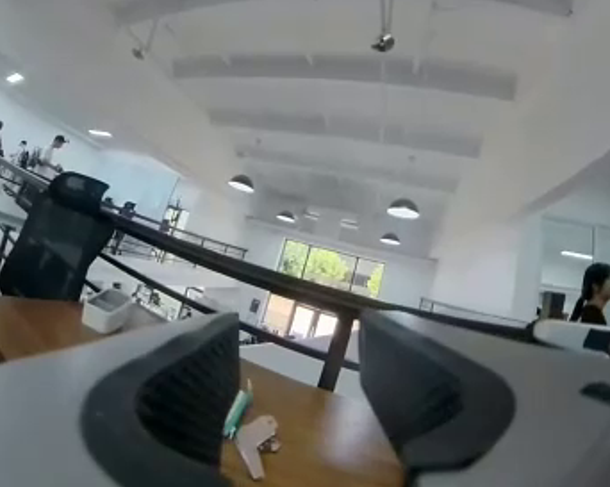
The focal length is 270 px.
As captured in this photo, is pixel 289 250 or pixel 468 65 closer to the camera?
pixel 468 65

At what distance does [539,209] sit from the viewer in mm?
2527

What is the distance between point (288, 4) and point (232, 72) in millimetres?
1611

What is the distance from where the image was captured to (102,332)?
0.609 meters

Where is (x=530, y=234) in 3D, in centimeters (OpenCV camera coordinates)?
(283.6, 1.9, 287.1)

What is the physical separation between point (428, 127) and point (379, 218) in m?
2.489

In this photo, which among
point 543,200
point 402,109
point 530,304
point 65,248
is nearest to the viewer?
point 65,248

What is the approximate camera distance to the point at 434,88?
2.825m

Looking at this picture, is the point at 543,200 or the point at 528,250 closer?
the point at 543,200

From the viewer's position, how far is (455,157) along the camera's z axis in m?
4.189

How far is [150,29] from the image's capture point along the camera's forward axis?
8.895 ft

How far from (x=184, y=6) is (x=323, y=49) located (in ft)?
6.038

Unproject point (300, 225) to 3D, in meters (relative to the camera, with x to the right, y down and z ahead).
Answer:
(-0.102, -0.403, 6.173)

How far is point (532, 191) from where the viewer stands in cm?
240.1

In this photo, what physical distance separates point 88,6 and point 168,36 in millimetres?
1253

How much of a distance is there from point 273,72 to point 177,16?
156.5 cm

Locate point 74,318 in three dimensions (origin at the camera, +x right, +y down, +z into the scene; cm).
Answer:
(-60.8, 23.2, 59.4)

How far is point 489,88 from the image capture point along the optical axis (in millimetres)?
2624

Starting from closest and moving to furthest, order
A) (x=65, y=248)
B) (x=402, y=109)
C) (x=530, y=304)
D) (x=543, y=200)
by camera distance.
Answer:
(x=65, y=248)
(x=543, y=200)
(x=530, y=304)
(x=402, y=109)

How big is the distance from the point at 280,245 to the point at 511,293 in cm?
446.9

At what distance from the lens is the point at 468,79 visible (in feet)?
8.760

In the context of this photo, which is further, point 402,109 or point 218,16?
point 402,109

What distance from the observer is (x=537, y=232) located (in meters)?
2.827
